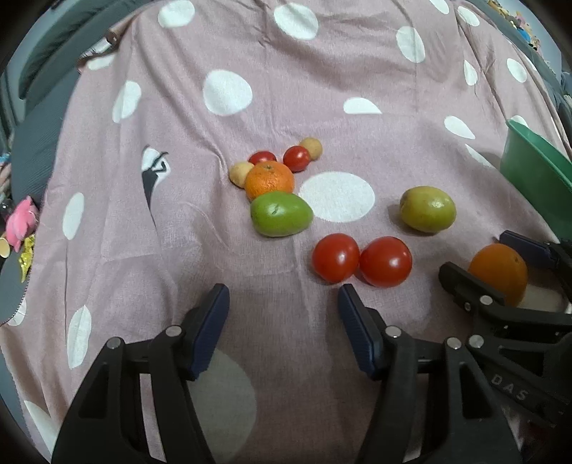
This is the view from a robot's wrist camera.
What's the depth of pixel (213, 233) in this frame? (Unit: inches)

6 in

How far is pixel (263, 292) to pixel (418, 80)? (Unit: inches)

16 in

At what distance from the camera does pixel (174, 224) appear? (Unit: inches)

5 in

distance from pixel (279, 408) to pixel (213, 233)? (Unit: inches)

4 in

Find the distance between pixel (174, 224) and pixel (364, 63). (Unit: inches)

13 in

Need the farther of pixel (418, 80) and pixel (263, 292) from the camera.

pixel (418, 80)

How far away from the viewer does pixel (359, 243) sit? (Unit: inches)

6 in

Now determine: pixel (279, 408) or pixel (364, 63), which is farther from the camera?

pixel (364, 63)

